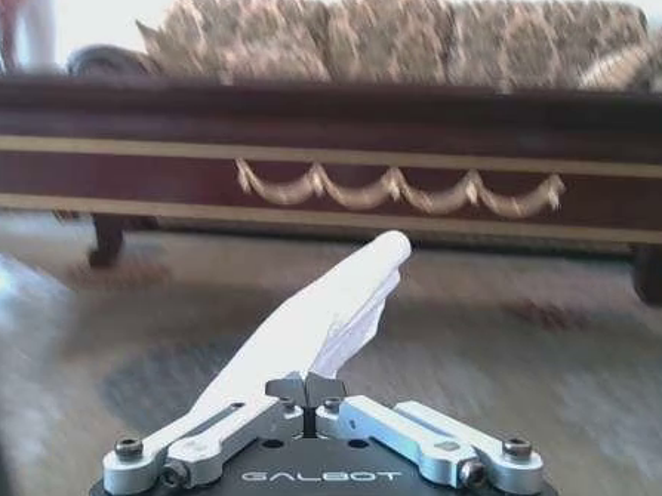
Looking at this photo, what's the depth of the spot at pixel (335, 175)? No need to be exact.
85 cm
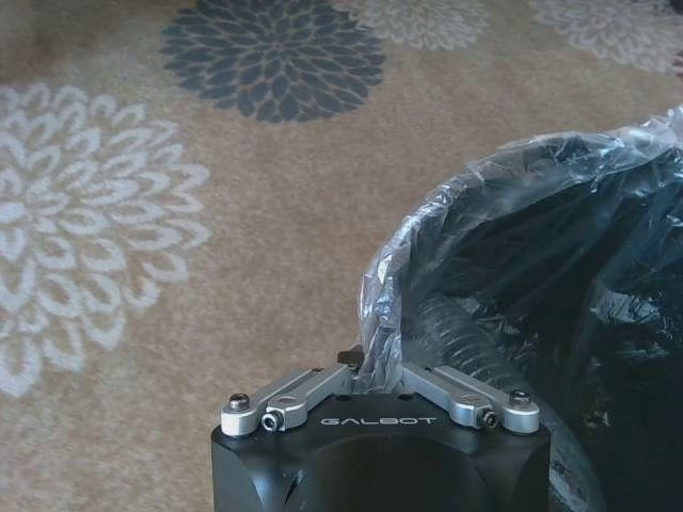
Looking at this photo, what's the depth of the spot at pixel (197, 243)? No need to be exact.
51 cm
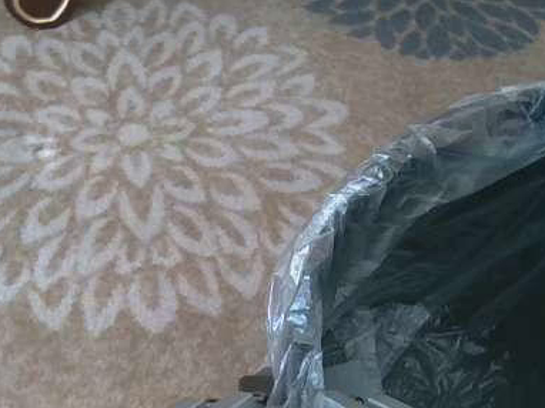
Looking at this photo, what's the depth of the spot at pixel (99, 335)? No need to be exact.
45 cm
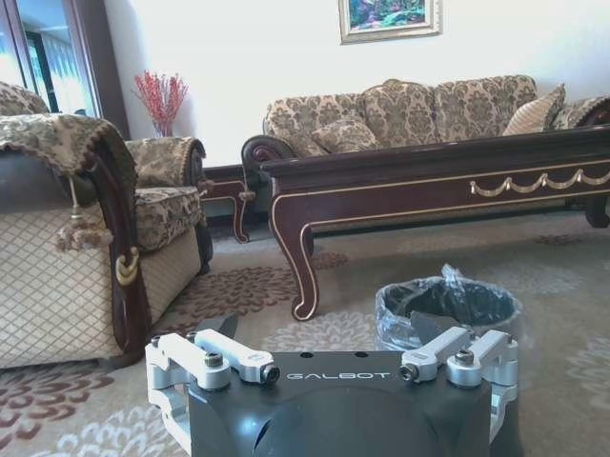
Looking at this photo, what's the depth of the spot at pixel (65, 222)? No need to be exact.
91 cm
